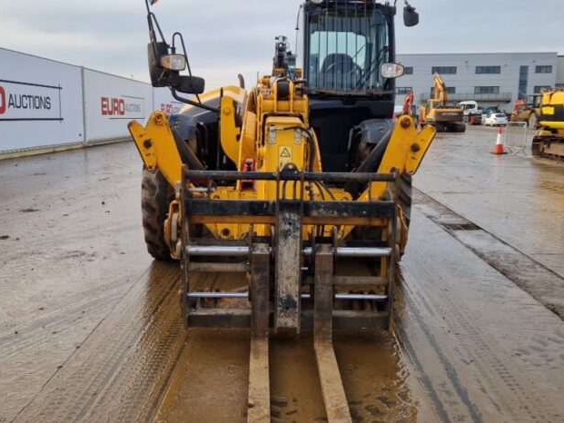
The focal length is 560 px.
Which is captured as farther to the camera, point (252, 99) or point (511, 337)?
point (252, 99)

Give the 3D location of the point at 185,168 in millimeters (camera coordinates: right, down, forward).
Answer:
(-639, -287, 3697)

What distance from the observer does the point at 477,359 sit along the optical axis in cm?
377

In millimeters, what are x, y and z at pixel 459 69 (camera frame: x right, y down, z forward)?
(25084, -20141, 79187)

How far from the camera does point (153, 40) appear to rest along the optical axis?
450 centimetres

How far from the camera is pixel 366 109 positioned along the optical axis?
256 inches

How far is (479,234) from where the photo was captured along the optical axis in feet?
24.6

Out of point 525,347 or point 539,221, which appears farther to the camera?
point 539,221

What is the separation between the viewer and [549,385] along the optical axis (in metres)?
3.43

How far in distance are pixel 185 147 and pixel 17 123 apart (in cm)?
1373

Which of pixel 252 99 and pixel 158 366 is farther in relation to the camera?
pixel 252 99

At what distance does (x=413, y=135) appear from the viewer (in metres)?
4.63

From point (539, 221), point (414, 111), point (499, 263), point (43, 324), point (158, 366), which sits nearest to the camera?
point (158, 366)

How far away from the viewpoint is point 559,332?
4274mm

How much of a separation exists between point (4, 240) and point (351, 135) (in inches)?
172

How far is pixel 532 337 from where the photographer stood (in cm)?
417

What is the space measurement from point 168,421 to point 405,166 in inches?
111

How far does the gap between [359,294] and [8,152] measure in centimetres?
1538

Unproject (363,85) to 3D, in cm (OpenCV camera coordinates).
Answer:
(95, -147, 650)

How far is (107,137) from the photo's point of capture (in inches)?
971

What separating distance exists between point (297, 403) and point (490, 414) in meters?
1.07

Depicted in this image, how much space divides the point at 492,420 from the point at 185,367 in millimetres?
1853

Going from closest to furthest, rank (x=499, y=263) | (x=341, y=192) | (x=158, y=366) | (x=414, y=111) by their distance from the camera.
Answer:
1. (x=158, y=366)
2. (x=341, y=192)
3. (x=499, y=263)
4. (x=414, y=111)
